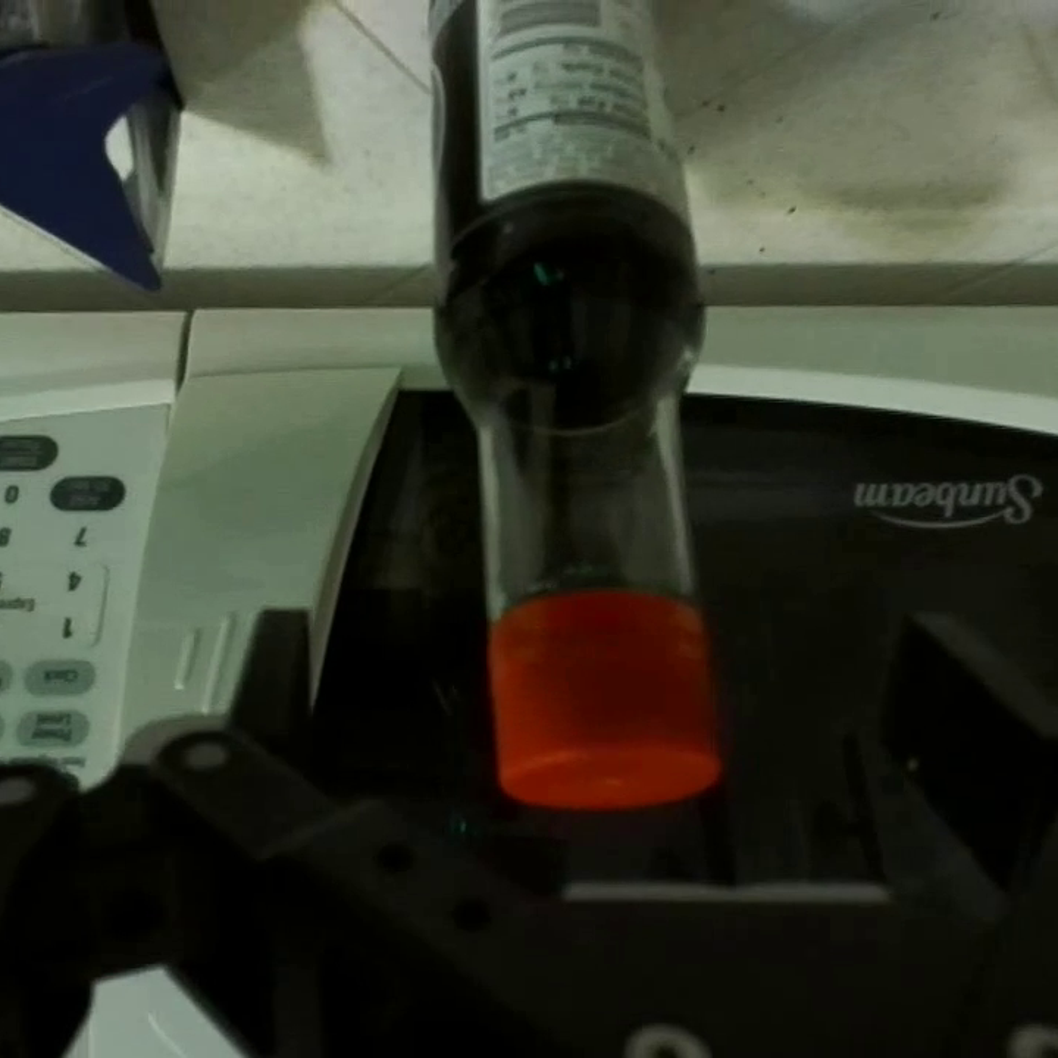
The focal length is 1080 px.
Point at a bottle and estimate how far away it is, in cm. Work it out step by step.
Position in the image: (569, 313)
Endpoints: (464, 407), (679, 398)
Span in the image = √((679 - 464)² + (407 - 398)²) = 215 px
True span ≈ 3.5 cm
Distance from the camera = focal length · true span / span in the image = 1080 · 3.5 / 215 = 17.6 cm
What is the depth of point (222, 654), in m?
0.221
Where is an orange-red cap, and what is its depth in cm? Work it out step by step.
Position in the image: (601, 692)
Endpoints: (494, 711), (713, 689)
Span in the image = √((713 - 494)² + (711 - 689)²) = 220 px
True span ≈ 3.1 cm
Distance from the camera = focal length · true span / span in the image = 1080 · 3.1 / 220 = 15.2 cm
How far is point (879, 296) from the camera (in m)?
0.329
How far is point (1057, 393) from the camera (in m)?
0.279
